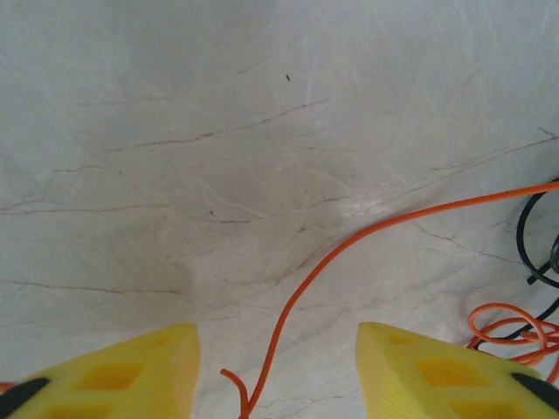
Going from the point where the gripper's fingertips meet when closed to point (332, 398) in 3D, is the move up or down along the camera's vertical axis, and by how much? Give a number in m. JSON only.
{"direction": "down", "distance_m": 0.038}

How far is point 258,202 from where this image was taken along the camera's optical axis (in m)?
0.086

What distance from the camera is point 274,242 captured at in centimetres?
9.3

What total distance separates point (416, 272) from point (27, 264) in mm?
109

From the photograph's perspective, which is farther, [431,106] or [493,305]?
[493,305]

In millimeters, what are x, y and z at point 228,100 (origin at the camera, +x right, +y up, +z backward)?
(-10, 24, -73)

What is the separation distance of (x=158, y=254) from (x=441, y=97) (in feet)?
0.264

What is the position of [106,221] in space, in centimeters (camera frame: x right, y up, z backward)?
(-4.0, -0.2, -8.0)

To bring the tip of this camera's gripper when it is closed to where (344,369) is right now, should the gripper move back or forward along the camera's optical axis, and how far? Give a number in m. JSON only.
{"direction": "forward", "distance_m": 0.033}

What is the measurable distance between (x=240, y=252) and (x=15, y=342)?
0.065m

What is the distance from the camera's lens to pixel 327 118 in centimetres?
8.0

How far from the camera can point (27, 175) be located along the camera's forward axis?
72mm

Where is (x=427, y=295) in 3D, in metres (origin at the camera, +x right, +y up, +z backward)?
(0.052, -0.029, -0.117)

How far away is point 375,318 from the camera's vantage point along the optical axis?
0.117 metres

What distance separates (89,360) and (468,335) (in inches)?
5.20

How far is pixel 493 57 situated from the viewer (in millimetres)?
81

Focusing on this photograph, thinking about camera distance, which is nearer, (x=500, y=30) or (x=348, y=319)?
(x=500, y=30)

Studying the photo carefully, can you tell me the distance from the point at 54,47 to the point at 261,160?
0.046 meters

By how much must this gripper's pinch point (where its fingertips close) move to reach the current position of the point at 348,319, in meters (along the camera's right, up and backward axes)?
(0.024, -0.001, -0.021)

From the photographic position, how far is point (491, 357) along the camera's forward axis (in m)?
0.069

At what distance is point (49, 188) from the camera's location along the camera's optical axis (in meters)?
0.074

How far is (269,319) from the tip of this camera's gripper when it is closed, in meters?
0.014

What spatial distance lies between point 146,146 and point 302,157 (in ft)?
0.117

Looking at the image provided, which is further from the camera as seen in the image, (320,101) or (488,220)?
(488,220)

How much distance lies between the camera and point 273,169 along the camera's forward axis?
8.3 cm
